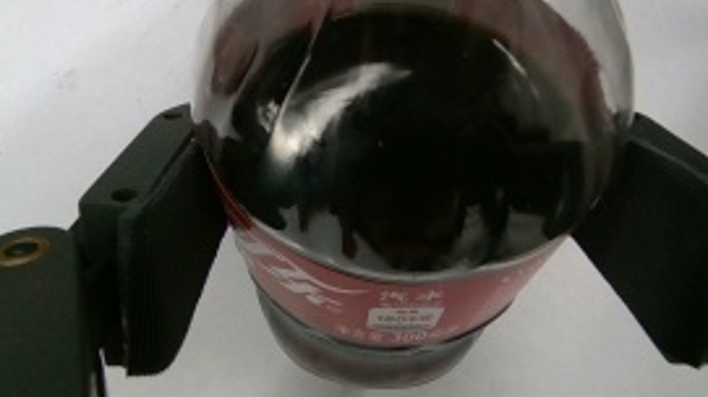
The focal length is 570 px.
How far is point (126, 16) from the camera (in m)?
0.26
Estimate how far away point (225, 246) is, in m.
0.20
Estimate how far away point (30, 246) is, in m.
0.07
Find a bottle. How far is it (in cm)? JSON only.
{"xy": [414, 95], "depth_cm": 6.7}
